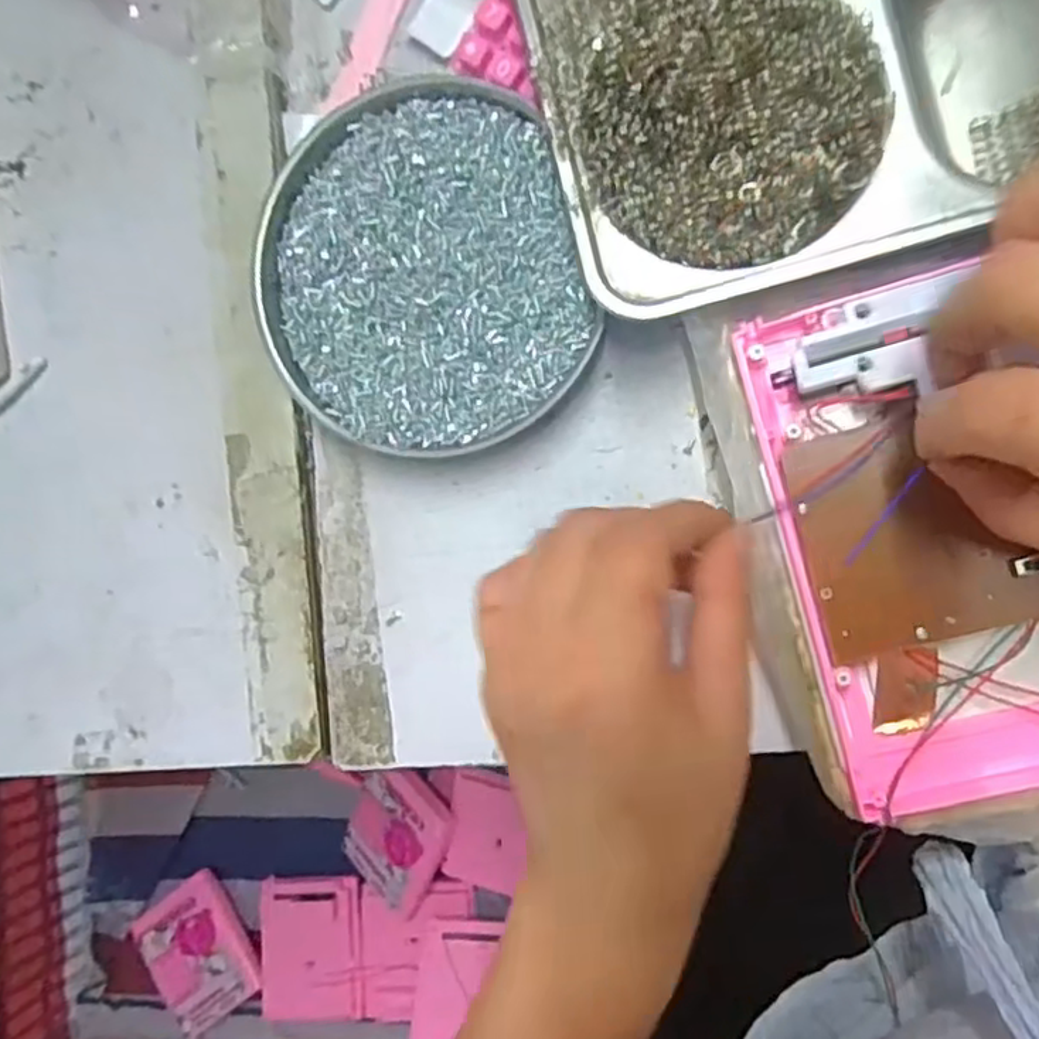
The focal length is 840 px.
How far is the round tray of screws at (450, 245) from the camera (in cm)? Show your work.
Edge pixels: (427, 76), (427, 458)
Physical size ≈ 14.4 cm
Apparent size = 458 - 76 = 382 px
Depth = focal length × physical size / apparent size = 840 × 14.4 / 382 = 31.7 cm
